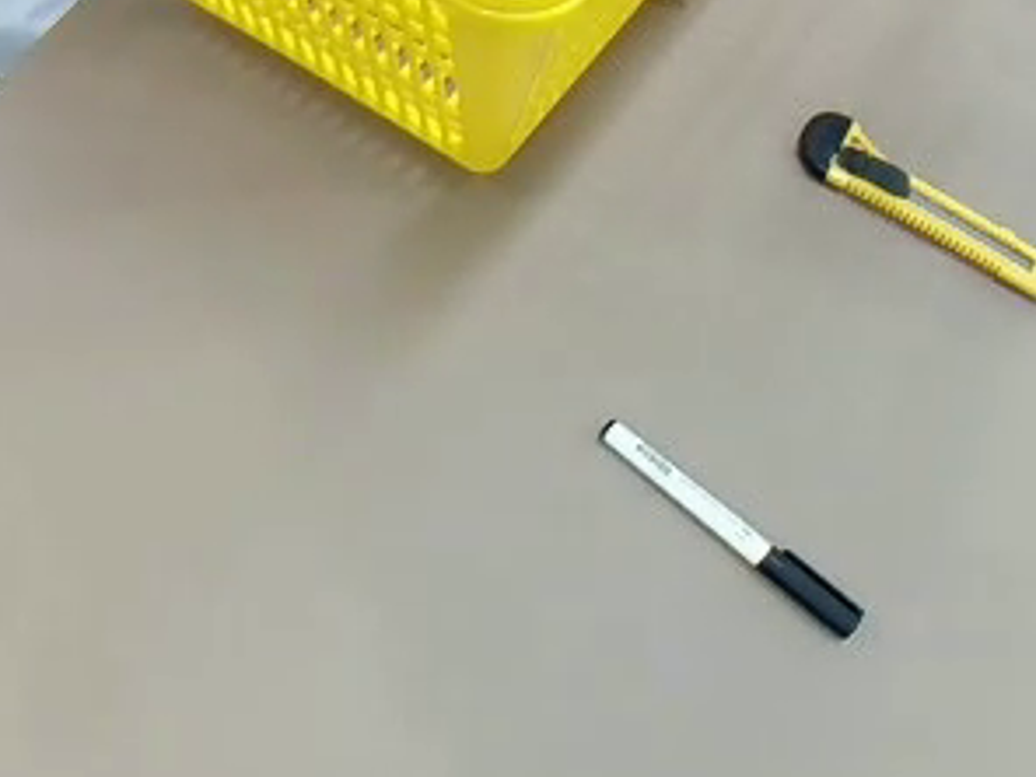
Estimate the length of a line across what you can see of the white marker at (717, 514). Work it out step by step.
True size ≈ 13.7 cm
Opposite edges: (607, 424), (856, 628)
Size in pixels = sqrt((856 - 607)^2 + (628 - 424)^2) = 322 px
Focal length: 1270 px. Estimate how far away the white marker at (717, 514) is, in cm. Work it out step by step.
Distance = focal length * true size / size in pixels = 1270 * 13.7 / 322 = 54.0 cm
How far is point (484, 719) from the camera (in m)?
0.509
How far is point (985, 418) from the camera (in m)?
0.553
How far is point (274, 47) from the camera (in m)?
0.555
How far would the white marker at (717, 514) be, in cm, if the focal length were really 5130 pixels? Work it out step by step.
Distance = focal length * true size / size in pixels = 5130 * 13.7 / 322 = 218.3 cm
